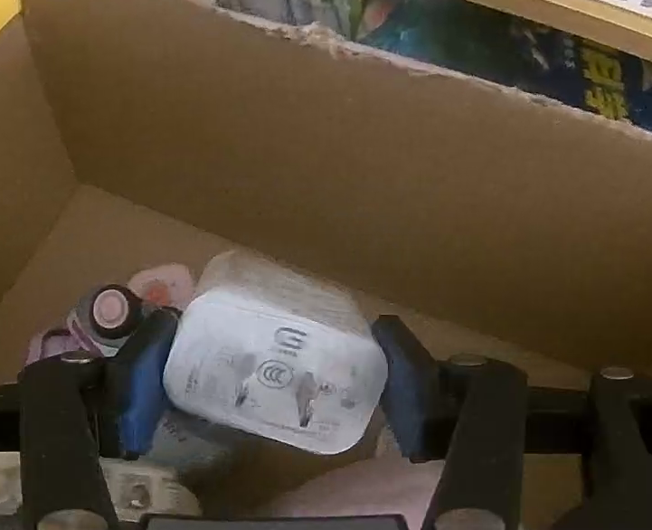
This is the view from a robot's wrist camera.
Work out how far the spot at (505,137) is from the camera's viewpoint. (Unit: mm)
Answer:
156 millimeters
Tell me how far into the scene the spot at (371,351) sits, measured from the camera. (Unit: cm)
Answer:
11.7 centimeters
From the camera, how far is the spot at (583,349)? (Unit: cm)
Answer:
21.4 centimeters
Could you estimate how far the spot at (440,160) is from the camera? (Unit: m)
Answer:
0.170 meters
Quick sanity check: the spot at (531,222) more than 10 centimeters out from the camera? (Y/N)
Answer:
Y
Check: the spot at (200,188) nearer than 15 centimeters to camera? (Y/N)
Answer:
N
